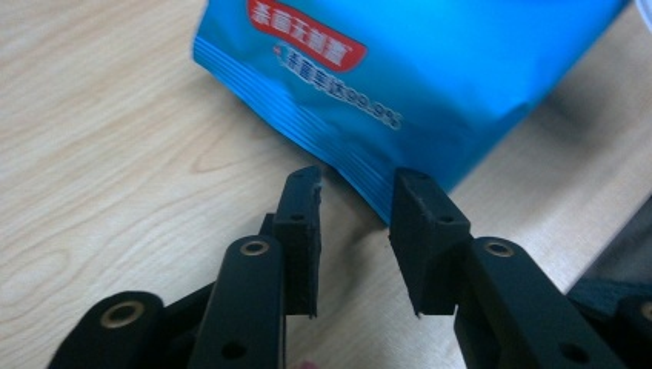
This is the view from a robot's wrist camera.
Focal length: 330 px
1. Estimate depth: the spot at pixel (449, 343). Answer in a sentence.
Its depth is about 11.3 cm.
2. Work out how far the spot at pixel (302, 82) is from the camera's viewpoint. Tell me briefly.
Depth: 11.9 cm.
3. Of the spot at pixel (462, 159) and the spot at pixel (102, 154), which lies nearer to the camera? Answer in a sentence.
The spot at pixel (462, 159) is closest.
4. Which is more close to camera, the spot at pixel (26, 43) or the spot at pixel (443, 102)? Answer in a sentence.
Pretty sure it's the spot at pixel (443, 102).
5. How far would I have to move to get from the spot at pixel (449, 343) to the spot at pixel (302, 82) in a straight line? Tell me briefly.
Approximately 10.5 cm.
6. Is the spot at pixel (219, 211) nearer than 19 cm to the camera or not? (Y/N)
Y
